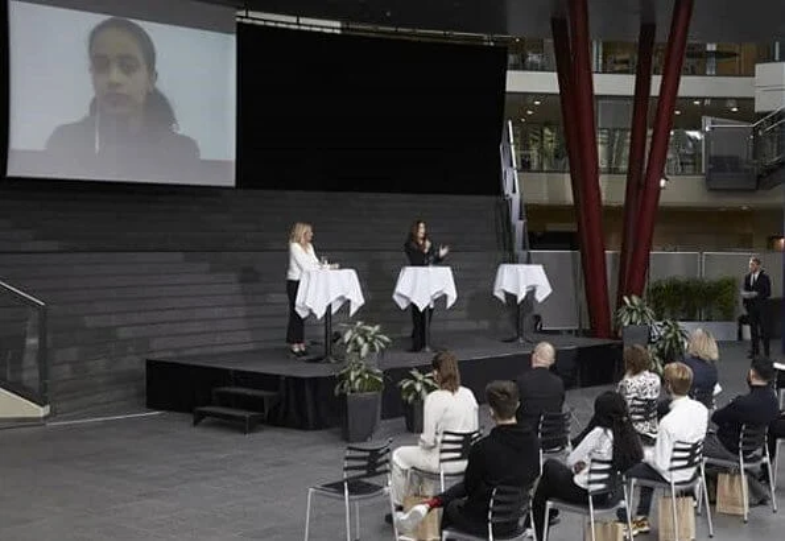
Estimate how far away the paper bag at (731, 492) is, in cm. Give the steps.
Endpoints: (731, 473), (731, 515)
Actual span ≈ 30.9 cm
Span in pixels = 515 − 473 = 42 px
Focal length ≈ 1110 px
Distance from the camera = focal length × actual span ÷ span in pixels = 1110 × 30.9 ÷ 42 = 816.6 cm
